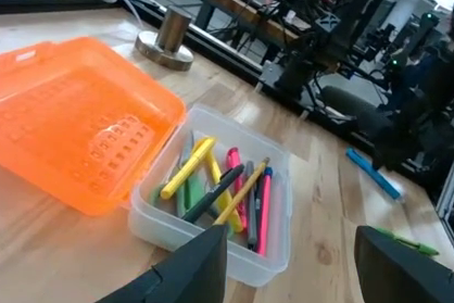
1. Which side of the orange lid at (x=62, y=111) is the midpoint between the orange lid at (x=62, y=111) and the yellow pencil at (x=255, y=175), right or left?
Right
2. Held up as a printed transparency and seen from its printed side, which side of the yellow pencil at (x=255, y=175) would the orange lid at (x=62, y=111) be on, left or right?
Left
